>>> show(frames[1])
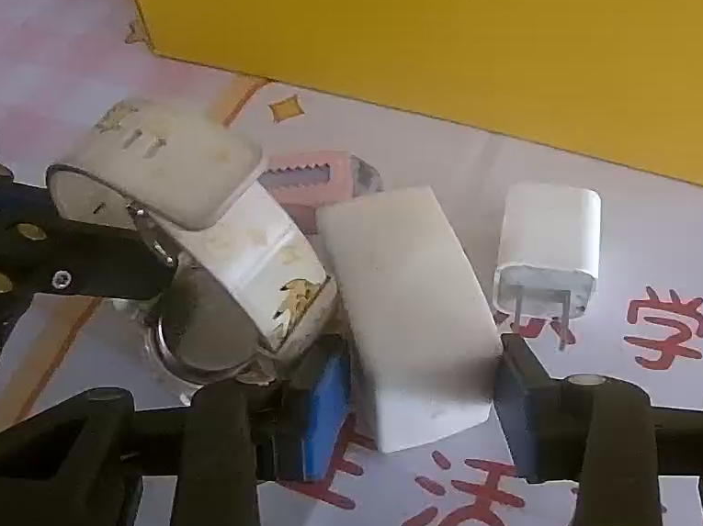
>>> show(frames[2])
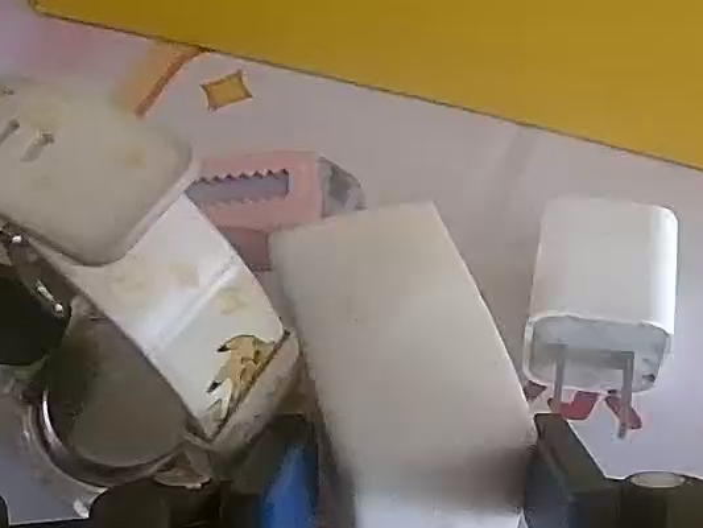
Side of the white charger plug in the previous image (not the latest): right.
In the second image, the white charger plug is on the right.
